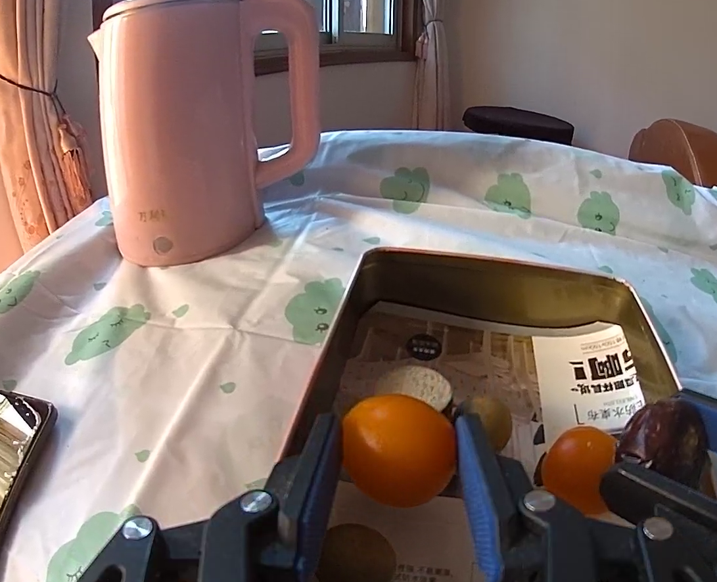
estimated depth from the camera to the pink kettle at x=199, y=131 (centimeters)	26
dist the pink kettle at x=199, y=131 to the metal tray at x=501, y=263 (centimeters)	23
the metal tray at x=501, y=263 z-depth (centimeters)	20
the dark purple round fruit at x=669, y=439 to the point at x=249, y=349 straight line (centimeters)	20
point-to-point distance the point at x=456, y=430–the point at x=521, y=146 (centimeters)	35
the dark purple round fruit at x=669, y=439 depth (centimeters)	8
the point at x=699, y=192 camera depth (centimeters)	32
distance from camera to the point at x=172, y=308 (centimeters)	25
